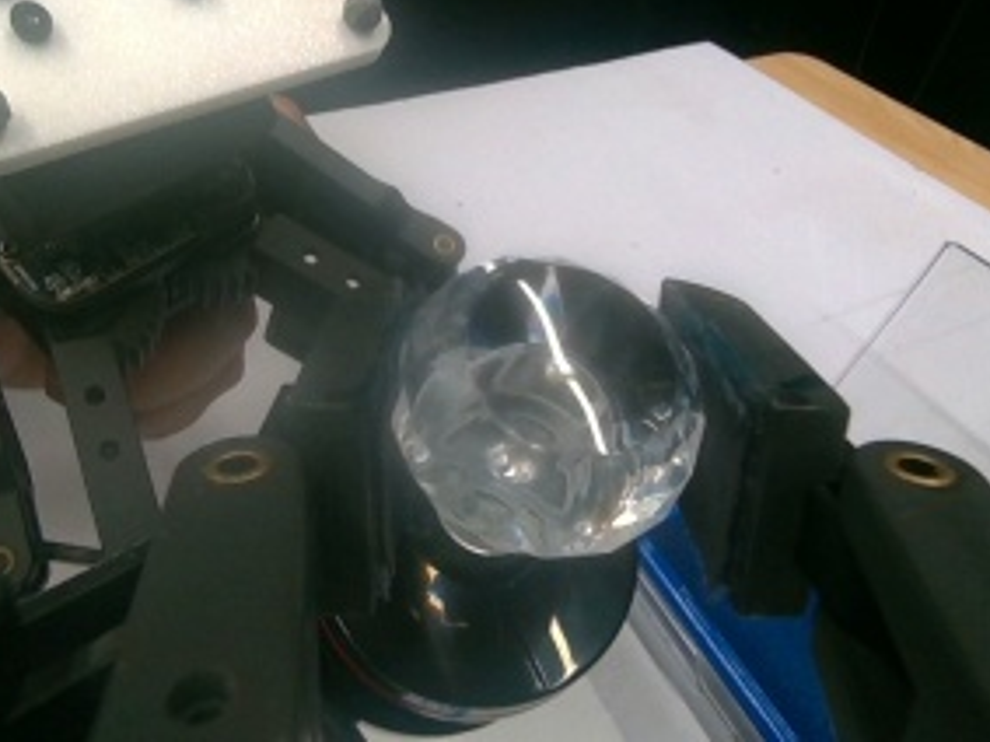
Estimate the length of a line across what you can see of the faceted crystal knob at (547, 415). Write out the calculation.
True span ≈ 3.4 cm
Edges: (547, 264), (547, 554)
Span in pixels = 554 - 264 = 290 px
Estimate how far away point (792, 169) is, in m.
0.445
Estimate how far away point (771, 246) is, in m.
0.387
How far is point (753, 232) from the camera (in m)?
0.395
